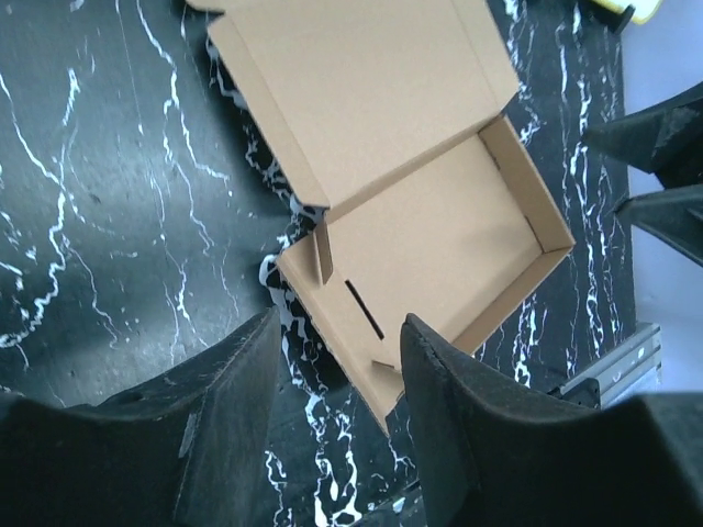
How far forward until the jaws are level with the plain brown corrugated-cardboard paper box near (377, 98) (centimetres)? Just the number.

19.6

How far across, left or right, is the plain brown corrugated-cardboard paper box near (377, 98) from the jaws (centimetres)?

2.3 to the right

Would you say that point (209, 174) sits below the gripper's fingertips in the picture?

no

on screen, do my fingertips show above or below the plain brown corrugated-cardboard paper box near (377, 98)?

below

